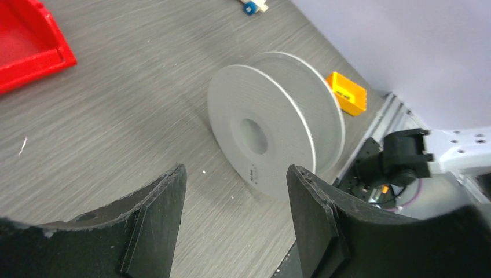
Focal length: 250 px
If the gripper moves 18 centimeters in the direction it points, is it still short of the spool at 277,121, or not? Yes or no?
no
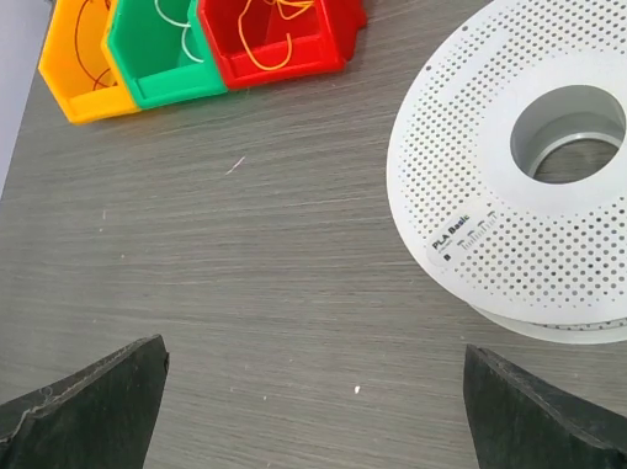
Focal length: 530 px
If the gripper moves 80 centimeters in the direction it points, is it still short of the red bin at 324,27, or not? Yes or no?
no
